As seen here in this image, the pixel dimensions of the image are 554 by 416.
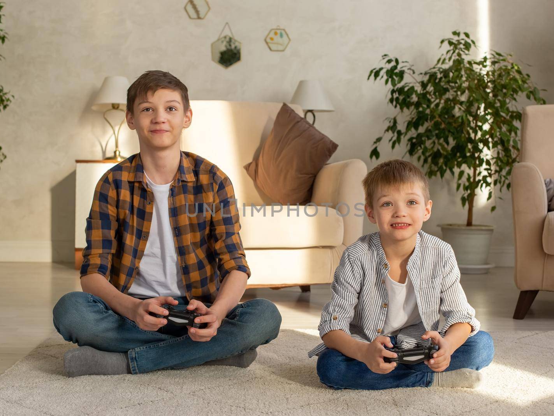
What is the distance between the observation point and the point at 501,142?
11.9ft

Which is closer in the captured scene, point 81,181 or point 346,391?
point 346,391

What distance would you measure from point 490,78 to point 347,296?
2753 mm

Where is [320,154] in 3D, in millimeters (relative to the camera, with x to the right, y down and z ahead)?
(194, -241, 2702)

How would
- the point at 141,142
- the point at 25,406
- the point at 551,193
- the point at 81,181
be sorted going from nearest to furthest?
1. the point at 25,406
2. the point at 141,142
3. the point at 551,193
4. the point at 81,181

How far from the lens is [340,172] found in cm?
251

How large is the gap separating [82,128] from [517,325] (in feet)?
9.45

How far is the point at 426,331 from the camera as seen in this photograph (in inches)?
53.5

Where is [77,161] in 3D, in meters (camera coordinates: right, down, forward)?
(-1.19, -0.28, 3.58)

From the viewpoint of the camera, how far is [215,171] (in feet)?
5.15

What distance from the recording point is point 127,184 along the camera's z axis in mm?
1516

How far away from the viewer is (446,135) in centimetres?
346

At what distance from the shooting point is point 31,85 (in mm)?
3830

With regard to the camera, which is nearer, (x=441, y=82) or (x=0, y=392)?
(x=0, y=392)

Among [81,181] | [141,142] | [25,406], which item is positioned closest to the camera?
[25,406]

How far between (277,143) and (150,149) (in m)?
1.29

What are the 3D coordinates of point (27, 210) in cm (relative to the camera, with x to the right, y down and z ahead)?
(-161, 2, 389)

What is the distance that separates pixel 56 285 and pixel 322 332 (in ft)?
6.66

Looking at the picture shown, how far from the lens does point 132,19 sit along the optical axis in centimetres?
385

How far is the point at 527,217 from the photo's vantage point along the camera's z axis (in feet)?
7.29

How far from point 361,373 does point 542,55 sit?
3.30 metres

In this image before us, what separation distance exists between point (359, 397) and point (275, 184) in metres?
1.52

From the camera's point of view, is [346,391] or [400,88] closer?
[346,391]
